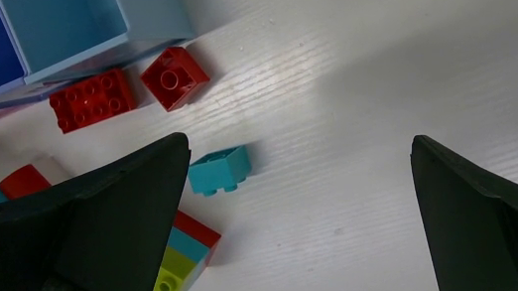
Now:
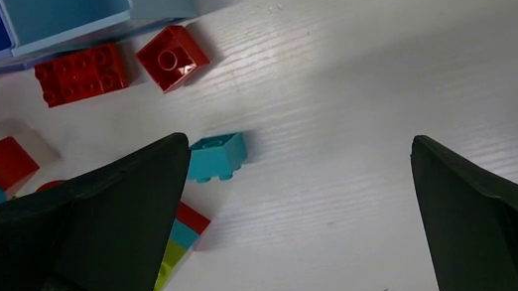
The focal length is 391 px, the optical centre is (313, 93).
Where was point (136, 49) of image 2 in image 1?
[140, 72]
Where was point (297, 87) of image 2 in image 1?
[294, 97]
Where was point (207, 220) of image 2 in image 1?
[218, 235]
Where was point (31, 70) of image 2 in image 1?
[46, 99]
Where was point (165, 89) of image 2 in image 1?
[168, 108]
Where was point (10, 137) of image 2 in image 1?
[29, 165]
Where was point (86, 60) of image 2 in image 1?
[95, 85]
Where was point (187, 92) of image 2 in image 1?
[190, 110]
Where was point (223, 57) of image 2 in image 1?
[223, 73]
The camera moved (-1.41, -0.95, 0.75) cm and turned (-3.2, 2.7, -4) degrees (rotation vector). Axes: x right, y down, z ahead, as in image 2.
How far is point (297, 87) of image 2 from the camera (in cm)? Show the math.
Match in image 1: (294, 97)
Lens distortion: small
Corrected for the turn = (294, 97) rotated by (3.2, -2.7, 4) degrees = (276, 73)
Shift in x = 276 − 297 = -21 px
Pixels from centre = 276 − 313 = -37 px
Depth = (focal length × move right − pixels from centre × move ahead) ÷ shift = (391 × (-1.41) − (-37) × 0.75) ÷ (-21) = (-551.31 − (-27.75)) ÷ (-21) = -523.56 ÷ (-21) = 24.9 cm
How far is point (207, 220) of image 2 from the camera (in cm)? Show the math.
Match in image 1: (218, 235)
Lens distortion: small
Corrected for the turn = (218, 235) rotated by (3.2, -2.7, 4) degrees = (191, 205)
Shift in x = 191 − 207 = -16 px
Pixels from centre = 191 − 313 = -122 px
Depth = (focal length × move right − pixels from centre × move ahead) ÷ shift = (391 × (-1.41) − (-122) × 0.75) ÷ (-16) = (-551.31 − (-91.5)) ÷ (-16) = -459.81 ÷ (-16) = 28.7 cm
